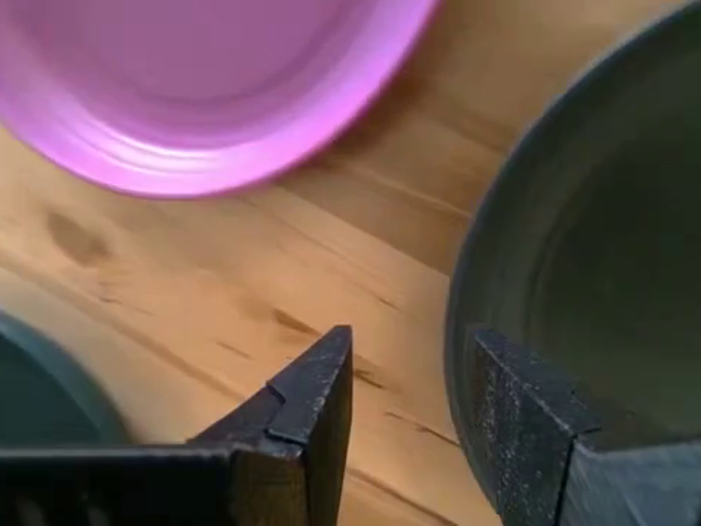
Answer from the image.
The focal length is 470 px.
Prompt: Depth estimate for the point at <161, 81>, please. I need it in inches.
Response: Roughly 7.0 inches.

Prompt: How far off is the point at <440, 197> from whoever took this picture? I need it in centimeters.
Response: The camera is 15.8 centimeters from the point at <440, 197>.

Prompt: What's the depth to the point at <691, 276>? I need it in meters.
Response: The point at <691, 276> sits about 0.140 meters away.

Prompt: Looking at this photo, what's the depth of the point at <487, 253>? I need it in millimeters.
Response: Roughly 153 millimeters.

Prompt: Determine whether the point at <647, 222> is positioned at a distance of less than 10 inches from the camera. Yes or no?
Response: yes

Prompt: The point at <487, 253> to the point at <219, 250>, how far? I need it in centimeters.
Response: 10.2 centimeters or so.

